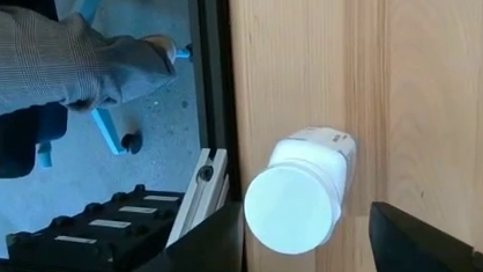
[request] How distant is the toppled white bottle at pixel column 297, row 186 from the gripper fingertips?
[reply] Approx. 4.5 cm
